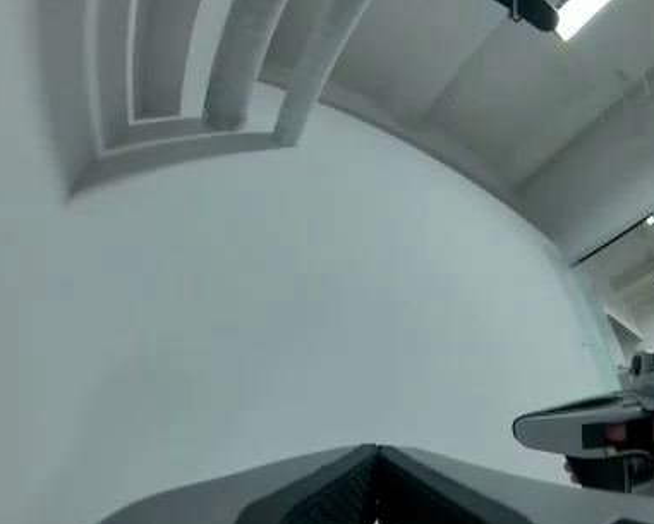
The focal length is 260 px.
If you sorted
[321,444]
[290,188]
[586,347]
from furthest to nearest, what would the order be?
[586,347]
[290,188]
[321,444]

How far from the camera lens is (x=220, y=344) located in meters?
0.44

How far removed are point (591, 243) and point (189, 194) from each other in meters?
3.02

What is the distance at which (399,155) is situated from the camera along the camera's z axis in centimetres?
128.1

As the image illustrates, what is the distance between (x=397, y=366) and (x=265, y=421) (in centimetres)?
30.9

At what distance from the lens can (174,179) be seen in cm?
65.1

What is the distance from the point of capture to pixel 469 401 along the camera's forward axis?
53.4 cm

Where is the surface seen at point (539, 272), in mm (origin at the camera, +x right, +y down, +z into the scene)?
(1275, 1, 1265)

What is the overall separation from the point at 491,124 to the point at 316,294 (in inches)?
104.04

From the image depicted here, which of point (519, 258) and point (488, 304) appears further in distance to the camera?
point (519, 258)

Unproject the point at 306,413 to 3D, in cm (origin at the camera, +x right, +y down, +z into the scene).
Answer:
(-4.5, 26.3, 41.0)

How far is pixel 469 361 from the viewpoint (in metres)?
0.62

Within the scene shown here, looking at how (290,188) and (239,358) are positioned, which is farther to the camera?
(290,188)

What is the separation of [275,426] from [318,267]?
369mm

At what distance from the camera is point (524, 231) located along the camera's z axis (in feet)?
5.12

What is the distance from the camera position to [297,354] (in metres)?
0.48

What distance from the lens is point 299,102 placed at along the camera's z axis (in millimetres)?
806

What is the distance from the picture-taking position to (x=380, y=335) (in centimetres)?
56.9

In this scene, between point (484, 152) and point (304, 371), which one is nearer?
point (304, 371)

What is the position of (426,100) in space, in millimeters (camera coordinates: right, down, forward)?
(761, -1387, 1985)

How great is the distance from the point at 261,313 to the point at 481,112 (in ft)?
8.75

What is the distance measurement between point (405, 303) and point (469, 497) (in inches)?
25.53

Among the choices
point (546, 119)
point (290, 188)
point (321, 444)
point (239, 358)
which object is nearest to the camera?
point (321, 444)
